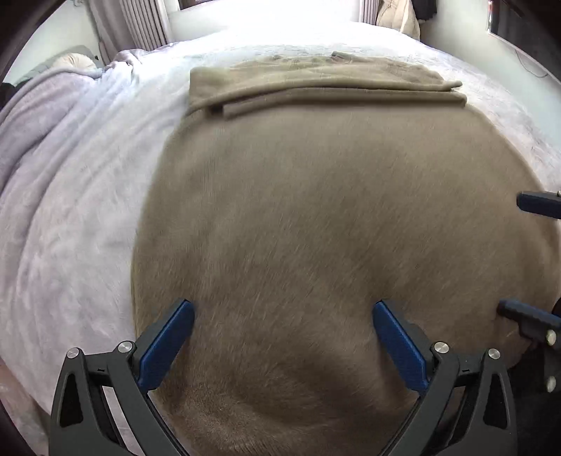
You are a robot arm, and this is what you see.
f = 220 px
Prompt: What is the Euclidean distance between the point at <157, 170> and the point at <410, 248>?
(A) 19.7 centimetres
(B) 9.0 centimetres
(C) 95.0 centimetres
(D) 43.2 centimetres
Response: A

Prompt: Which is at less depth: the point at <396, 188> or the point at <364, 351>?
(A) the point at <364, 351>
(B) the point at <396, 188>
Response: A

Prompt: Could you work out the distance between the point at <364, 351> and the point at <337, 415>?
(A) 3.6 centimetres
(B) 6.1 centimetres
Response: A

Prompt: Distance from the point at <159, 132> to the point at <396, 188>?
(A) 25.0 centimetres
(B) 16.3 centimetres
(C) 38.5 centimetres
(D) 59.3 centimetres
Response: A

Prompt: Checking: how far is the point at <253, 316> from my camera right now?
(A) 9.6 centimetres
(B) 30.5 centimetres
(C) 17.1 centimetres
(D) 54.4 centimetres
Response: A

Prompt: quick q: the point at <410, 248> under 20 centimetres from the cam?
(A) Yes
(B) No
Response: A

